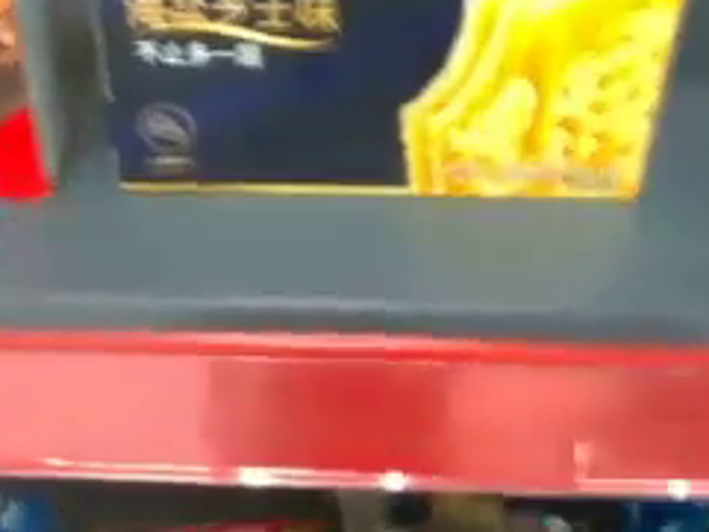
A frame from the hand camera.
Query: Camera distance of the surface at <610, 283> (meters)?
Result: Looks like 0.266 meters.
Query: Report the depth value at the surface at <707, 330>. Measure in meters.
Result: Around 0.256 meters.
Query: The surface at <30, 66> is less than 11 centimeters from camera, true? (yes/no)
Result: no
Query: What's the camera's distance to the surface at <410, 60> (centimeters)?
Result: Somewhere near 26.9 centimeters.
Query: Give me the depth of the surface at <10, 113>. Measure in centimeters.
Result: 27.9 centimeters or so.
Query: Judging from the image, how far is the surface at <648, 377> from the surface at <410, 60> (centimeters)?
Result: ~10.6 centimeters
